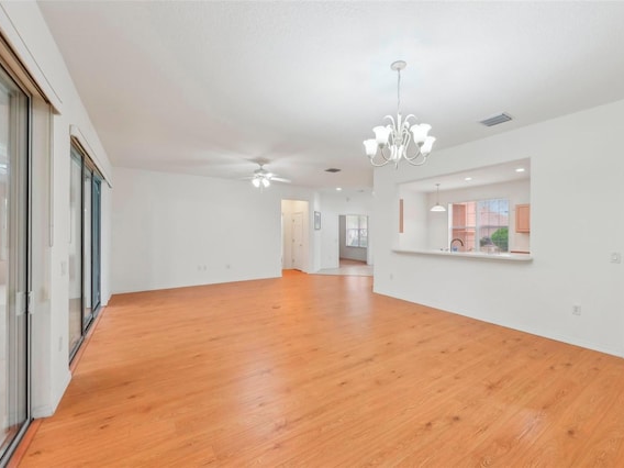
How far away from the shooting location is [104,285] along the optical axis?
538 cm

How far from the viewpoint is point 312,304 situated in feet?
17.1

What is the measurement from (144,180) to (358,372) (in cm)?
621

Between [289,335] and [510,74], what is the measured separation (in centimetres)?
359

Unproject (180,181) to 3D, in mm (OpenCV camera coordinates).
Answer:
(-3099, -1246, 7002)

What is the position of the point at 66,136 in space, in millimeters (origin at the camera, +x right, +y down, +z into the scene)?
(-2009, -801, 2468)

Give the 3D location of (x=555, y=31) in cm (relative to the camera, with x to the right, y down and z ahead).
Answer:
(168, -140, 188)

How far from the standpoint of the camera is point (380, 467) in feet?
5.20

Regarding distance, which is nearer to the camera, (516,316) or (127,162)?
(516,316)

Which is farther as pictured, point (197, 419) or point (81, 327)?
point (81, 327)

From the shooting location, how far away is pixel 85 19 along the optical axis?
1954mm

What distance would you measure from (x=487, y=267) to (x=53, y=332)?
4930mm

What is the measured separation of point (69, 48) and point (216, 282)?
19.1 ft

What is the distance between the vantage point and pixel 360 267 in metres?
10.2

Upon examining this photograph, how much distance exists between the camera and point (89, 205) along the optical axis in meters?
4.19

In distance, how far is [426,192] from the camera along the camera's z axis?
8.87 metres

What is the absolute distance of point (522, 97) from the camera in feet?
9.28

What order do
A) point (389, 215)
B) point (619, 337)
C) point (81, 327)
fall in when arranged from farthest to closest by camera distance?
point (389, 215) > point (81, 327) > point (619, 337)

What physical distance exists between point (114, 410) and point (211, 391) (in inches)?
26.3

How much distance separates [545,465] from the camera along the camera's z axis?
61.3 inches

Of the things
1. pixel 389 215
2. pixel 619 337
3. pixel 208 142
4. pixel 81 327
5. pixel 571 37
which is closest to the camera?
pixel 571 37

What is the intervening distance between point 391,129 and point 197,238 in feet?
19.4

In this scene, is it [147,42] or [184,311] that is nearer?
[147,42]
